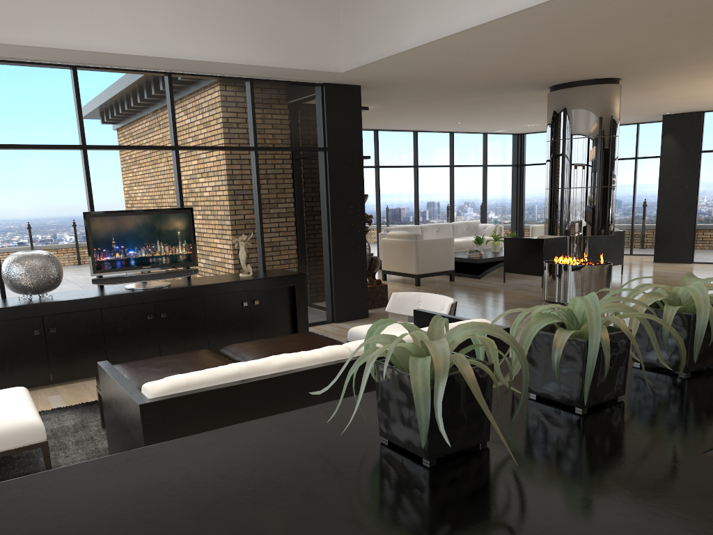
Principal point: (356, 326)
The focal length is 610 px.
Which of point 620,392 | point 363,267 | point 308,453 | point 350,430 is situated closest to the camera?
point 308,453

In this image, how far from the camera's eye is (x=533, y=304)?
8157mm

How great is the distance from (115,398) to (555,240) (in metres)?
8.01

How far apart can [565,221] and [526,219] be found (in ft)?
23.0

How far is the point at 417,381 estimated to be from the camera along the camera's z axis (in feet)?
2.98

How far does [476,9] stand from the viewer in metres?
4.69

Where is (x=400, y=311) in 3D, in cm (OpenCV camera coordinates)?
(38, -13, 529)

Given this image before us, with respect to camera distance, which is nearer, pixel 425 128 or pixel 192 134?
pixel 192 134

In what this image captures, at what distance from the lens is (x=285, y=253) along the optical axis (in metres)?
7.00

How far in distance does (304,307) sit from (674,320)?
201 inches

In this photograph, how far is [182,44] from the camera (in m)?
5.42

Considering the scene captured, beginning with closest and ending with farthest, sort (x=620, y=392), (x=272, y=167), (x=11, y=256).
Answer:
(x=620, y=392), (x=11, y=256), (x=272, y=167)

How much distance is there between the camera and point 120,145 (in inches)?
229

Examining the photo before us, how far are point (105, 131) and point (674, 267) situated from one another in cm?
972

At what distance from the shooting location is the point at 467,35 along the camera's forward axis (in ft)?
16.4

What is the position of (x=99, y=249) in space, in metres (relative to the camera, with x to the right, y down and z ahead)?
(-2.28, -0.69, 5.46)

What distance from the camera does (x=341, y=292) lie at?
7.38 meters

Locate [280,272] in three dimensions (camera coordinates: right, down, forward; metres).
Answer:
(-0.80, -0.57, 6.48)

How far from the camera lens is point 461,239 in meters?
12.6

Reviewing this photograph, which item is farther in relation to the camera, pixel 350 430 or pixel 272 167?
pixel 272 167

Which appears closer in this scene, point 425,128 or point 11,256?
point 11,256

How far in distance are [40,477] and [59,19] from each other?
5049mm

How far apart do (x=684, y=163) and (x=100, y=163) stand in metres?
10.2
